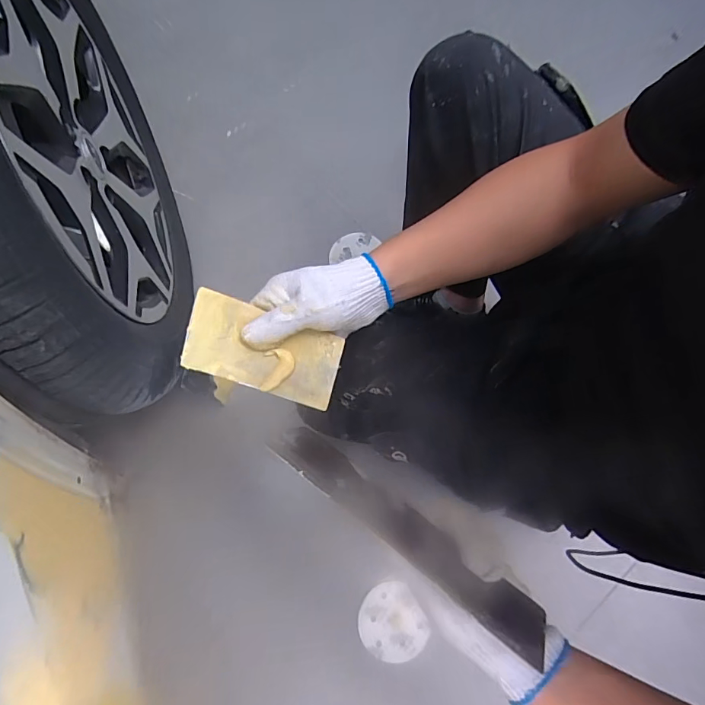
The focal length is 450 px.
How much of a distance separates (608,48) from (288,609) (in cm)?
146.7

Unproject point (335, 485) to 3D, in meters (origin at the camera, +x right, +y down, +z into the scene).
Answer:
(-0.014, 0.112, 0.376)

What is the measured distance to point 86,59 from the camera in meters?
0.689

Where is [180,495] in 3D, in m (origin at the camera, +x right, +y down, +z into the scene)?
(-0.276, 0.229, 0.713)

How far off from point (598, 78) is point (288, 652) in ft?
4.782

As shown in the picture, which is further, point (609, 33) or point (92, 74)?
point (609, 33)

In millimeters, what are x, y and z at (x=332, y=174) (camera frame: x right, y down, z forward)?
(-53, -469, 1176)

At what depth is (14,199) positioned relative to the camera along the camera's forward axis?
0.391 meters

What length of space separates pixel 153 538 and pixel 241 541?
147mm

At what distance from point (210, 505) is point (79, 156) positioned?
0.550 m

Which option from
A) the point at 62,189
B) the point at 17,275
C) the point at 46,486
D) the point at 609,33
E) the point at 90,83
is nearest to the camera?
the point at 46,486

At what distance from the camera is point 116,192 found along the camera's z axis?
677 mm

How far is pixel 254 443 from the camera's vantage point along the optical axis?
0.762 m

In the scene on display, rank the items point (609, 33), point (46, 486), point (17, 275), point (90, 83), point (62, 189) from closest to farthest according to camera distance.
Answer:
point (46, 486)
point (17, 275)
point (62, 189)
point (90, 83)
point (609, 33)

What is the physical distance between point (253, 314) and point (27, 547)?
228 mm

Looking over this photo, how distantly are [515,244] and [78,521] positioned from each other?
451 millimetres

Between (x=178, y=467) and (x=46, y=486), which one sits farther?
(x=178, y=467)

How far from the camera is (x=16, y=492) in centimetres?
28.9

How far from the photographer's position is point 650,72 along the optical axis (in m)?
1.125

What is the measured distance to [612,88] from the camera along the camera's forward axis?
3.706 ft

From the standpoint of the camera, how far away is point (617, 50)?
3.647 feet

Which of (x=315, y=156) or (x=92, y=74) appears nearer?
(x=92, y=74)

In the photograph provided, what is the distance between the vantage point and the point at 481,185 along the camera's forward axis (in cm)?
42.9
